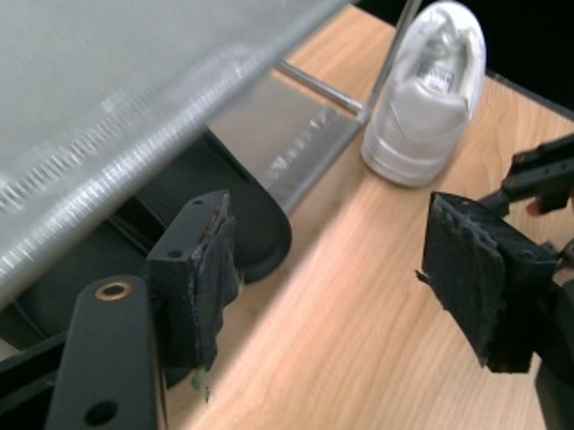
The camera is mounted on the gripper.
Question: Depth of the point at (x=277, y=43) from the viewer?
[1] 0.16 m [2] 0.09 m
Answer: 1

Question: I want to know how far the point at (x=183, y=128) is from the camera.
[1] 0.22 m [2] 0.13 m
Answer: 2

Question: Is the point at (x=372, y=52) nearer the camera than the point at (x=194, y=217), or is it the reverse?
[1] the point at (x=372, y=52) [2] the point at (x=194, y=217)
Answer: 2

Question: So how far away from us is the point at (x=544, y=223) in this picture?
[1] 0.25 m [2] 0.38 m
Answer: 2

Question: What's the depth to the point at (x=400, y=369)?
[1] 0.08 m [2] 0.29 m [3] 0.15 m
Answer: 2

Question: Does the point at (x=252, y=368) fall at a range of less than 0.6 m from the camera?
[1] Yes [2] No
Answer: 1

